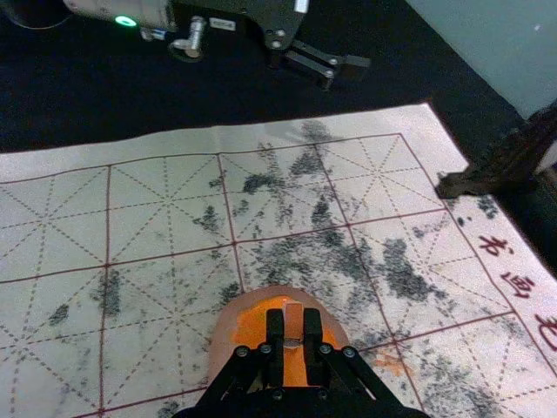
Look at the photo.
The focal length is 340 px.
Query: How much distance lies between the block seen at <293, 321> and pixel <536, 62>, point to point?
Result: 41.3 cm
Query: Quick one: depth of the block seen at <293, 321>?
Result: 15.2 cm
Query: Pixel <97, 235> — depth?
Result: 27.2 cm
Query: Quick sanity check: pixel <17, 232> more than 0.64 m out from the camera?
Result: No
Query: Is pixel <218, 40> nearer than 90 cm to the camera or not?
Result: Yes
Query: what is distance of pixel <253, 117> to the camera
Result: 36.1 cm
